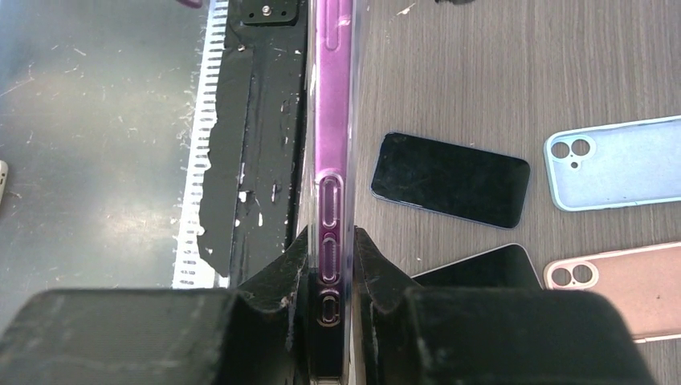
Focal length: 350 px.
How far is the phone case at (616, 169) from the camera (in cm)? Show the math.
Physical span ≈ 7.7 cm
Edge pixels: (611, 124), (620, 206)
Span in the image = √((620 - 611)² + (206 - 124)²) = 82 px
Depth = focal length · physical span / span in the image = 350 · 7.7 / 82 = 32.9 cm
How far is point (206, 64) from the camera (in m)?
0.417
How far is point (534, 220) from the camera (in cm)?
32.8
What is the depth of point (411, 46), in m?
0.375
